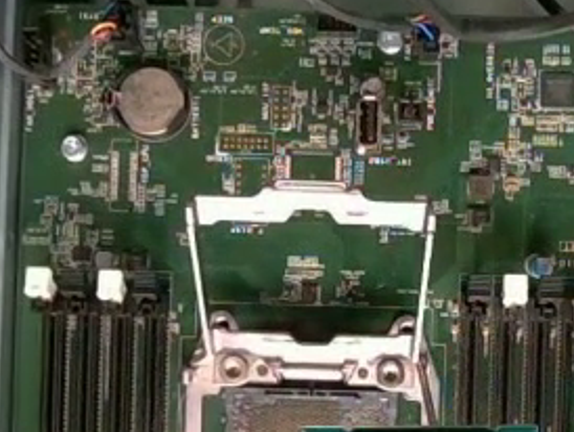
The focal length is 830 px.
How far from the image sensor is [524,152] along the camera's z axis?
9.71 inches

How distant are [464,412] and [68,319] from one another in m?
0.120

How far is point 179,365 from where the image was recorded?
0.827 feet

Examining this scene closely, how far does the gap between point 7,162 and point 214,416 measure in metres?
0.097

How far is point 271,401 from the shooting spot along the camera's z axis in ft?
0.809

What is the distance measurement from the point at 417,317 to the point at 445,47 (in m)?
0.083

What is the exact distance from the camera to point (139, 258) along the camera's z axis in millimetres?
254

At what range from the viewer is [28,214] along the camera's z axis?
259mm

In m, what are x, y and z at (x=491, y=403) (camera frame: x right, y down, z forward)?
(0.061, 0.056, 0.242)

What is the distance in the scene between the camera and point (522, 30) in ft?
0.787

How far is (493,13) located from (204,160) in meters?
0.103

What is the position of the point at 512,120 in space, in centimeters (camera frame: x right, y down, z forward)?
(6.9, -2.9, 24.7)

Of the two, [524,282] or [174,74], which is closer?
[524,282]

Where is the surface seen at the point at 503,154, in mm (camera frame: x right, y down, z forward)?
(66, -19, 247)

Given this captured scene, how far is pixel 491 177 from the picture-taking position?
24.7 centimetres

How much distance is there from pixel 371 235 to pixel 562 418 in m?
0.078

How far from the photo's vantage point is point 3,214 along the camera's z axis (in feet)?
0.831

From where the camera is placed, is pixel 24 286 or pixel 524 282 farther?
pixel 24 286

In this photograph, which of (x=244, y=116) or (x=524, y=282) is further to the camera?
(x=244, y=116)

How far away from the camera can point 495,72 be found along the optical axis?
248 millimetres

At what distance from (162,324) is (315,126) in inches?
2.94
